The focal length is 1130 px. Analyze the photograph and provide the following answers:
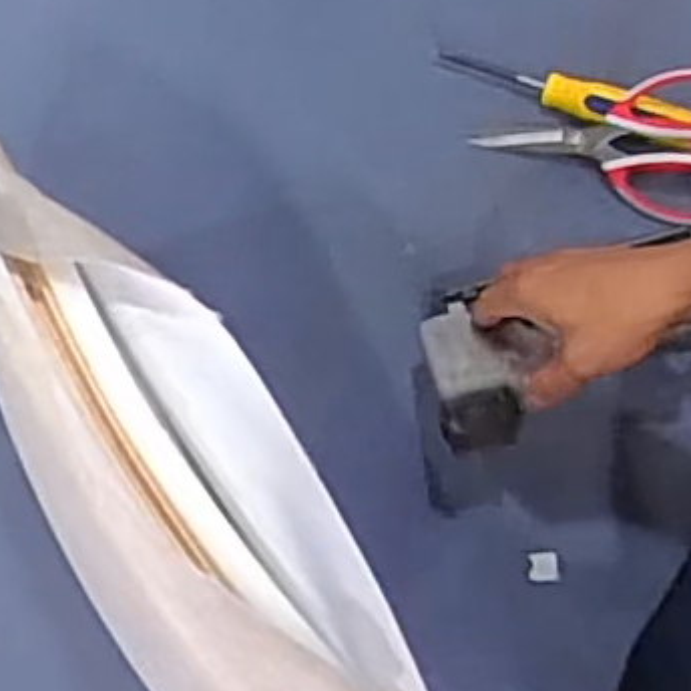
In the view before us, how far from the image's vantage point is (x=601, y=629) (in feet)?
2.35

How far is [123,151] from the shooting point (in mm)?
833

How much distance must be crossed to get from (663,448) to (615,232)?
0.15 meters

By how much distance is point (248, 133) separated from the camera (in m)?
0.84

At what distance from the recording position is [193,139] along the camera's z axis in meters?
0.84

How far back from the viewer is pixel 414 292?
78.7cm

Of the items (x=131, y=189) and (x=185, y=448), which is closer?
(x=185, y=448)

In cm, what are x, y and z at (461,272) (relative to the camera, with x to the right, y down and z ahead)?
(8.1, -5.1, 79.0)

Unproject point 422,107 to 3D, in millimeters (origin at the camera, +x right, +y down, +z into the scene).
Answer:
(58, -177, 836)

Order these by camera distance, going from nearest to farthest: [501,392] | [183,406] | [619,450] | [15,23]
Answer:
[183,406] < [501,392] < [619,450] < [15,23]

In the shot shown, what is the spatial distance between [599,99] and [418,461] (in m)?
0.29

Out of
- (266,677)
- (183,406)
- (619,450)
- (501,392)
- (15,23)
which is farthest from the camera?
(15,23)

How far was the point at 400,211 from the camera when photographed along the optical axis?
0.81 metres

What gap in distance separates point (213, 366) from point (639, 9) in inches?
18.79

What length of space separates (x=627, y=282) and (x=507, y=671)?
271mm

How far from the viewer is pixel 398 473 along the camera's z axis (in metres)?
0.74

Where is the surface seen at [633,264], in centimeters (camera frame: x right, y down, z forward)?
(14.9, -4.2, 58.7)

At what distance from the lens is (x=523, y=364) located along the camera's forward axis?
69.1cm

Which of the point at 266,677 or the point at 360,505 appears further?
the point at 360,505

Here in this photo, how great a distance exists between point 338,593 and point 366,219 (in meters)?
0.32

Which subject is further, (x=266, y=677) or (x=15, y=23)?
(x=15, y=23)

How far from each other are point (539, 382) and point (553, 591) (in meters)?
0.15

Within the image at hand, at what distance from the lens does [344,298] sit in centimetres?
78.7
